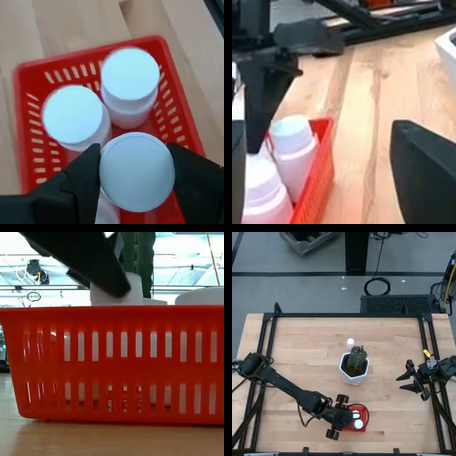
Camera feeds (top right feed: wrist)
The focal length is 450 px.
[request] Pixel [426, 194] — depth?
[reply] 9.1 centimetres
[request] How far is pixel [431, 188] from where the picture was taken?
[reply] 8.9 centimetres
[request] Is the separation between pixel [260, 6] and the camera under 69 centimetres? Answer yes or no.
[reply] Yes
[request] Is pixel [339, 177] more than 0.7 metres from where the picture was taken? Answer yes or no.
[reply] No
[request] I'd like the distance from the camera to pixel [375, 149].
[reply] 47.0 centimetres
